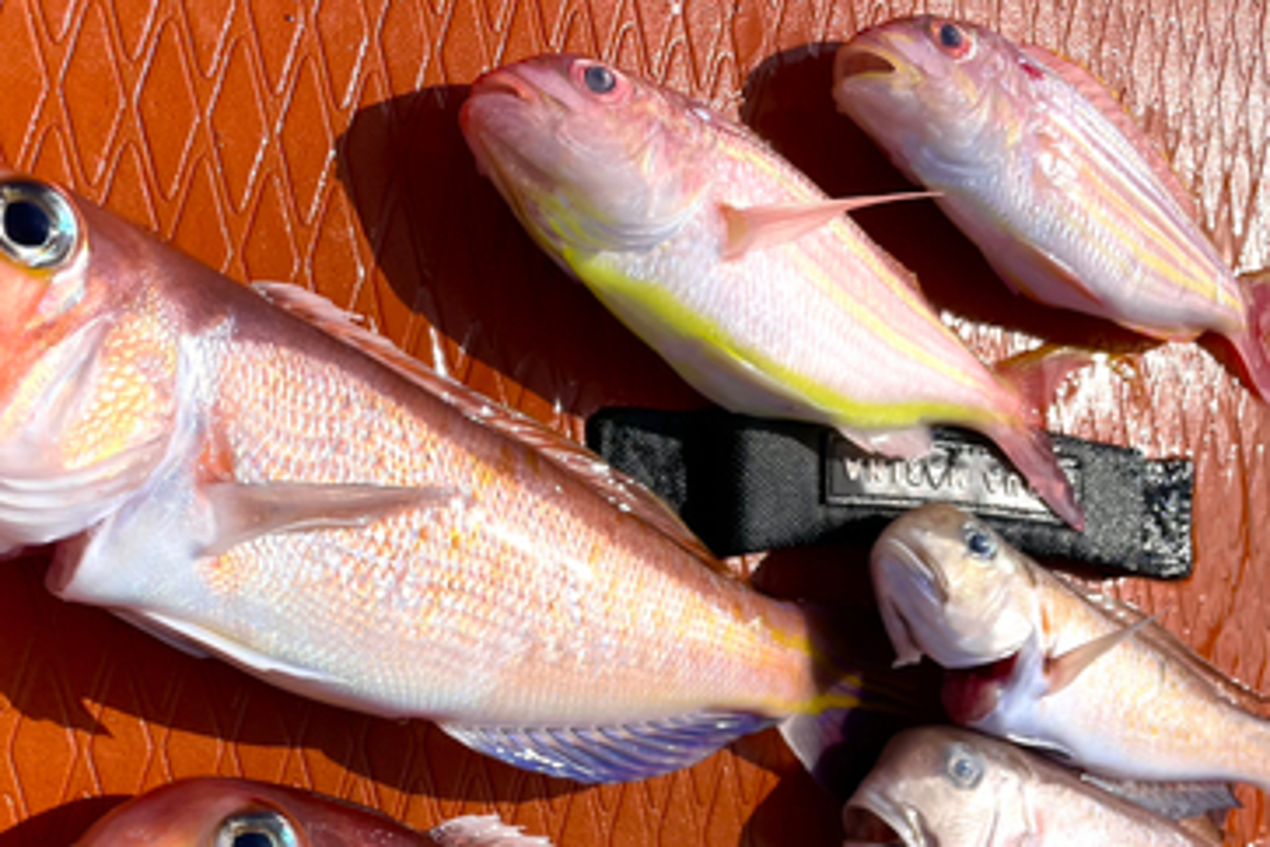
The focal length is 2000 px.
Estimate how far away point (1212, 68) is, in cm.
83.6
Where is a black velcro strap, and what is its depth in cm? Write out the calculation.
Location: (872, 488)
Edges: (593, 446), (1187, 516)
Span in pixels = sqrt((1187 - 593)^2 + (516 - 446)^2) = 598 px
True span: about 20.0 cm
Distance from the camera = focal length * true span / span in pixels = 2000 * 20.0 / 598 = 66.9 cm
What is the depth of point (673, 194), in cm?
58.1
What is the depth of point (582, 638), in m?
0.55
